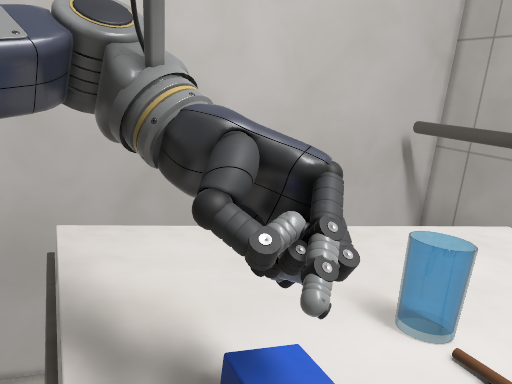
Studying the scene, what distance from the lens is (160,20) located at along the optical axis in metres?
0.275

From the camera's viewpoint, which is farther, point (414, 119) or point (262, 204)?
point (414, 119)

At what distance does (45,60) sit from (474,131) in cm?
176.3

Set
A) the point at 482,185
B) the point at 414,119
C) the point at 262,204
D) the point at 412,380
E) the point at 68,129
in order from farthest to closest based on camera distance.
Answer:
1. the point at 414,119
2. the point at 482,185
3. the point at 68,129
4. the point at 412,380
5. the point at 262,204

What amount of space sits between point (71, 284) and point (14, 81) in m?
0.254

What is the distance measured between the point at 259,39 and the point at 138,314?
151.7cm

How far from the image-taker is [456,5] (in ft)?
6.895

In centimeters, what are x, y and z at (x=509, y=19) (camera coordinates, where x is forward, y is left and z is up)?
(190.8, -105.9, 72.0)

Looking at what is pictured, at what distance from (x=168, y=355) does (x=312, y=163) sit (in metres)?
0.205

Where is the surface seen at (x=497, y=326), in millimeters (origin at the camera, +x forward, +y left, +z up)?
(497, -263, -146)

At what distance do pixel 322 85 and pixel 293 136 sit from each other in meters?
0.246

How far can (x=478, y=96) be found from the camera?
2.034 m

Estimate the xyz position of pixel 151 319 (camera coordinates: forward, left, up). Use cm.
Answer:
(41.6, 9.5, -11.6)

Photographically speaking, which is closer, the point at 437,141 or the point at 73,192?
the point at 73,192

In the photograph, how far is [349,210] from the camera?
6.977 ft

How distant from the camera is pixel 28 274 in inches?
63.79

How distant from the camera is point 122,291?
18.29 inches

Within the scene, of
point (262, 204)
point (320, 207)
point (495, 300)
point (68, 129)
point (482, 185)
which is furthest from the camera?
point (482, 185)

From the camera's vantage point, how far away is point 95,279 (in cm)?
48.4

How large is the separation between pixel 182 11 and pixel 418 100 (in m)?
1.165

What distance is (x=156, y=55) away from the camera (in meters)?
0.286

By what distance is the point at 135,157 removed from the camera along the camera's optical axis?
1.676 m

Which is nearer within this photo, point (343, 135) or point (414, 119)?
point (343, 135)
